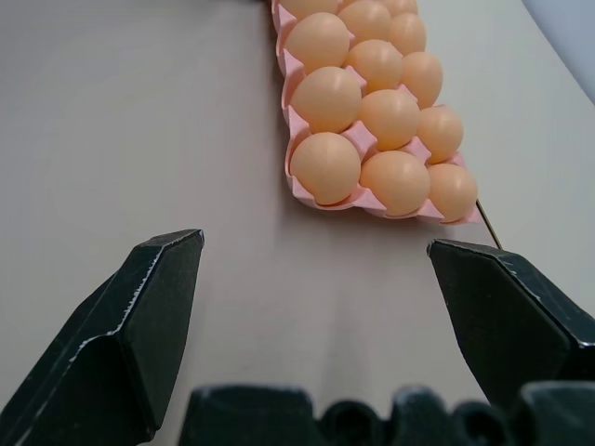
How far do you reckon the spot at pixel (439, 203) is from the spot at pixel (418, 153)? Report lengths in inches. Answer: 1.4 in.
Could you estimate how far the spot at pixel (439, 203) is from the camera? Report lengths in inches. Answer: 8.8 in.
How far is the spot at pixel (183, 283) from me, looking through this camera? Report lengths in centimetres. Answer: 8.8 cm.
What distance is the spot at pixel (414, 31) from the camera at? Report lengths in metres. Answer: 0.284 m.
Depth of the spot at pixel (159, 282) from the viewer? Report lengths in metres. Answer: 0.071 m.
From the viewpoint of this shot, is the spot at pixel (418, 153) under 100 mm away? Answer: No.
